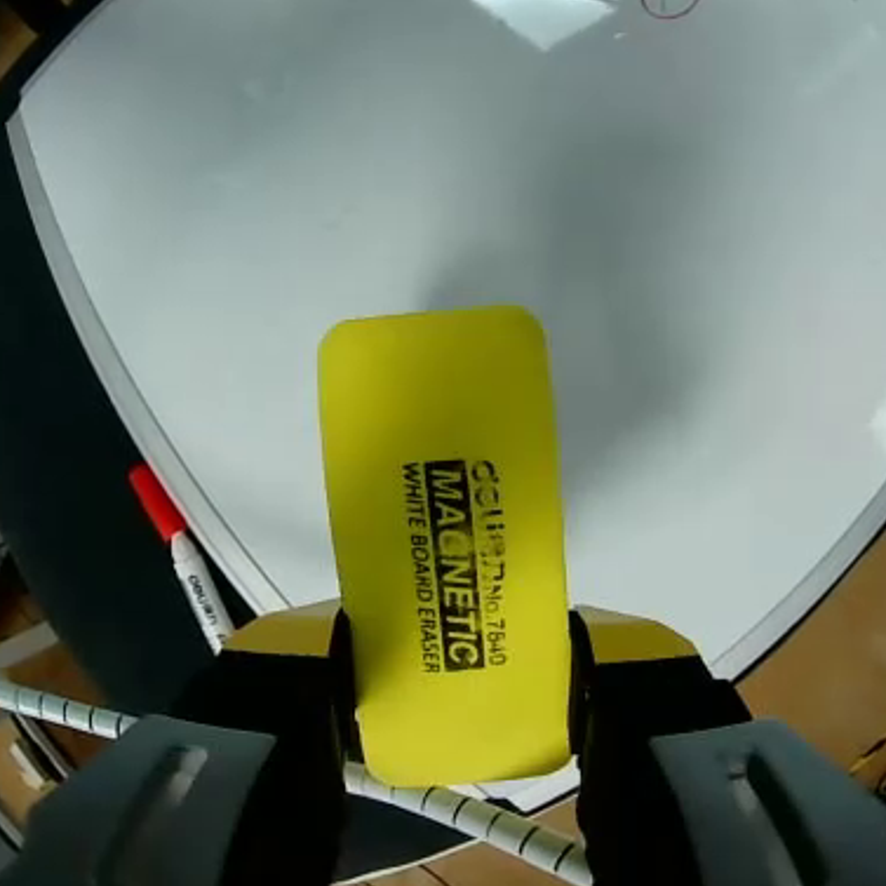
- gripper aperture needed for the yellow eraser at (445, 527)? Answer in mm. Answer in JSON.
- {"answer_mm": 46}
